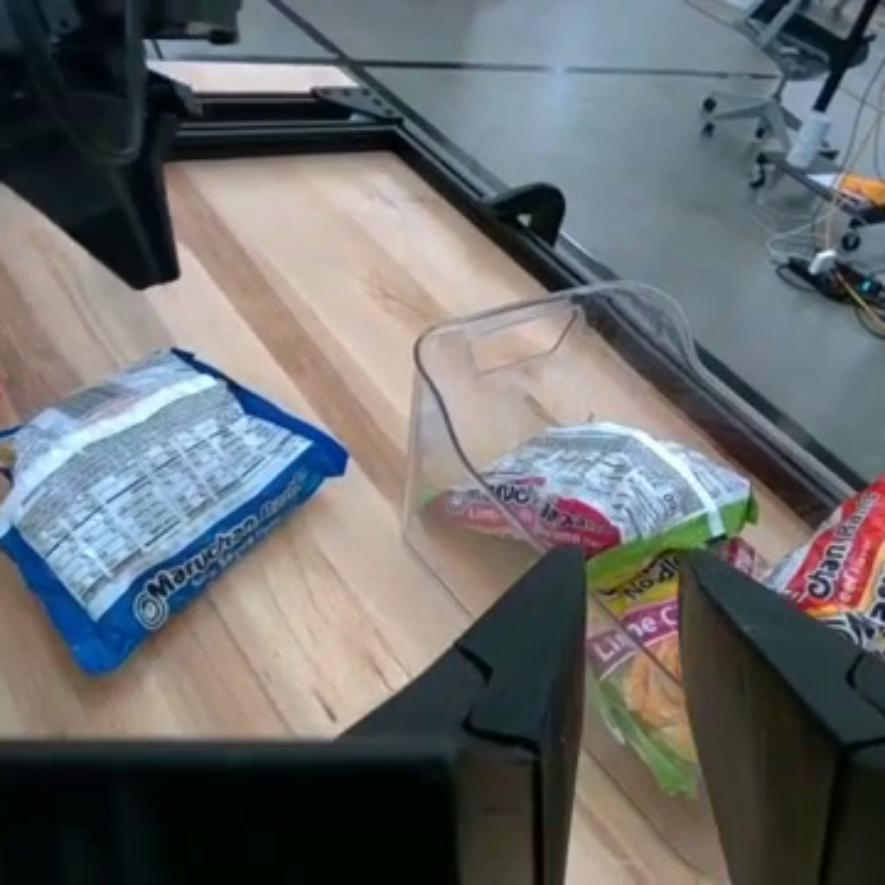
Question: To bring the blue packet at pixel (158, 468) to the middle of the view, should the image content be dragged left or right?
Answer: right

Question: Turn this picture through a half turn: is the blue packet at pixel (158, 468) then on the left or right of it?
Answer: right

